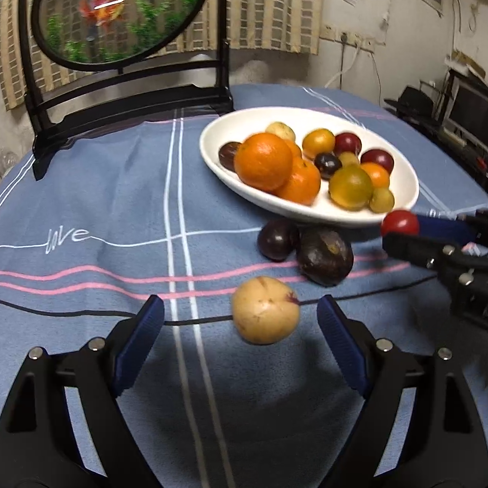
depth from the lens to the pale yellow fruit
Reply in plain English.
The pale yellow fruit lies at roughly 11.9 centimetres from the camera.

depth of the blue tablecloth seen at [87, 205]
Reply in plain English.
The blue tablecloth lies at roughly 20.7 centimetres from the camera.

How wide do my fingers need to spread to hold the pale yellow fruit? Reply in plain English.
The pale yellow fruit has a width of 3.7 centimetres.

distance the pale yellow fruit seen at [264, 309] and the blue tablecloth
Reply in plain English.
The pale yellow fruit and the blue tablecloth are 20.6 centimetres apart.

